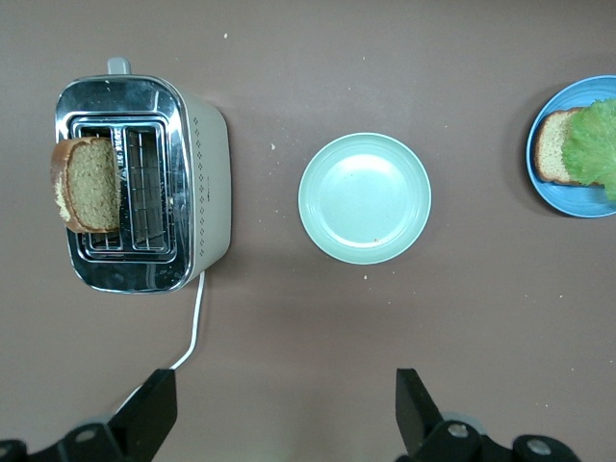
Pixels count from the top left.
I'm trying to figure out where the toaster is compared to the tips of the gripper fingers. Can you give me x, y, z in metres? The axes follow the camera: x forward, y left, z up. Answer: (0.243, 0.147, 0.172)
